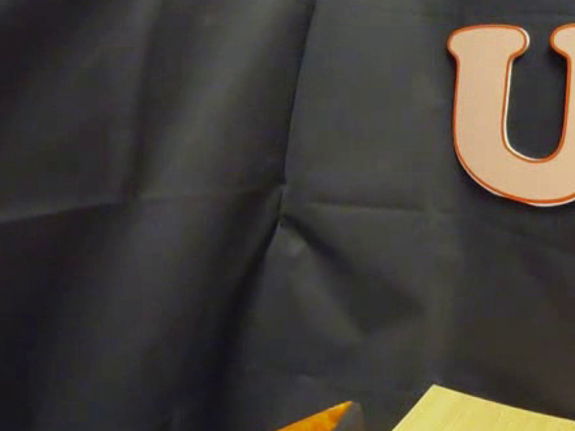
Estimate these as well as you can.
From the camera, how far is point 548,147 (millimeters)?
Around 512 millimeters
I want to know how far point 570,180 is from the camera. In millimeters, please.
Around 483 millimeters
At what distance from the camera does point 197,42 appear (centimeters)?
Around 61 centimeters
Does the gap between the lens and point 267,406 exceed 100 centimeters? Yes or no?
No
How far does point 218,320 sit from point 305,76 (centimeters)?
Around 50 centimeters
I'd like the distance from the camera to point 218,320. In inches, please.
Around 28 inches
